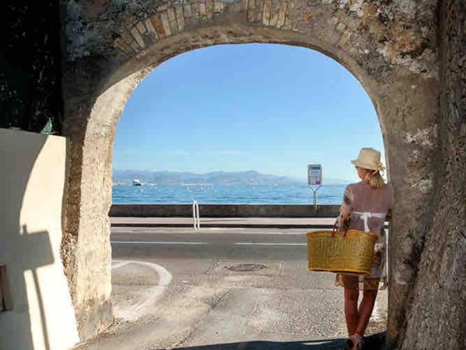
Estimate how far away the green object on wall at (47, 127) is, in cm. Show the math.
Opposite edges: (49, 117), (49, 134)
Real size ~ 16.2 cm
Size in the image = 134 - 117 = 17 px
Focal length ~ 440 px
Distance = focal length * real size / size in the image = 440 * 16.2 / 17 = 419.3 cm
